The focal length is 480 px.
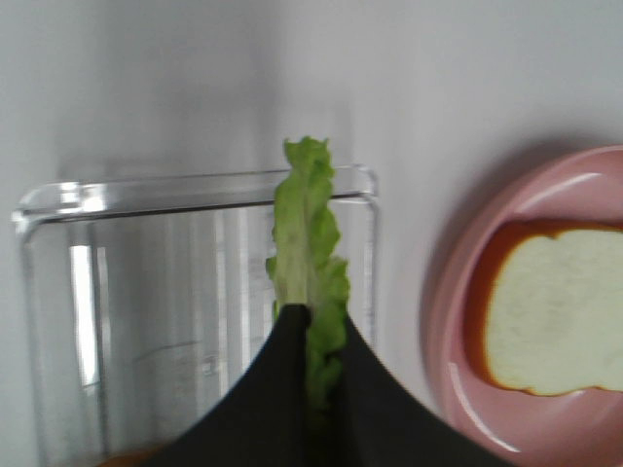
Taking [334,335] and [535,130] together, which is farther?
[535,130]

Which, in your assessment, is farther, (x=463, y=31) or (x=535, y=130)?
(x=535, y=130)

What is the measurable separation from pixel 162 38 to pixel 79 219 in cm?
8.7

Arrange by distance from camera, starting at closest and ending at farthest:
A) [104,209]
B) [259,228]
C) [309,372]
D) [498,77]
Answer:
[309,372] < [104,209] < [259,228] < [498,77]

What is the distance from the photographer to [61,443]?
0.221 meters

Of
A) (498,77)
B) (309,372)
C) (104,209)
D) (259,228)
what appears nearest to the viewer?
(309,372)

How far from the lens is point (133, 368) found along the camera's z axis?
227mm

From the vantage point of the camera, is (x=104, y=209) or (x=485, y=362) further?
(x=485, y=362)

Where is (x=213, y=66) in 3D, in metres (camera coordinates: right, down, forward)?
(-0.044, -0.066, 0.220)

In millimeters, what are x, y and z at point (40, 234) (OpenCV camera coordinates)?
(-115, 10, 207)

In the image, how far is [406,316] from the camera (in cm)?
27.2

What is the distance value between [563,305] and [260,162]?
188mm

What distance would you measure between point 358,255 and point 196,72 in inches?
4.82

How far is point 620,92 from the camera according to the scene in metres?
0.294

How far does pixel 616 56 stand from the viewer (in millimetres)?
289

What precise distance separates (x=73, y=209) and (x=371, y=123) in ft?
0.481

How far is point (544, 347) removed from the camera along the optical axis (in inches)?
10.79

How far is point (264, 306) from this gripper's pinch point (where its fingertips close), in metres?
0.126

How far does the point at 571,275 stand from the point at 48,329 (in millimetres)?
269

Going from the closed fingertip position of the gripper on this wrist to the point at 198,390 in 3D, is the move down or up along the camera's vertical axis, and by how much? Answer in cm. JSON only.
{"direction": "down", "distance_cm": 5.6}

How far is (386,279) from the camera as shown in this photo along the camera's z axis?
265 mm

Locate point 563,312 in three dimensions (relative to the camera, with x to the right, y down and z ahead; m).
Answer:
(0.143, 0.057, 0.274)

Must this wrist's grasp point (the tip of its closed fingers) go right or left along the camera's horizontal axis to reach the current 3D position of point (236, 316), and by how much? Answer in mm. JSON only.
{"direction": "left", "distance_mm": 37}

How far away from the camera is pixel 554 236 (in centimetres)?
26.7

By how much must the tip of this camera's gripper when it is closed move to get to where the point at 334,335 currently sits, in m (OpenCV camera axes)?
(0.005, -0.007, -0.023)

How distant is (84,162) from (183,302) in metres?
0.077

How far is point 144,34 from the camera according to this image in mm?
209
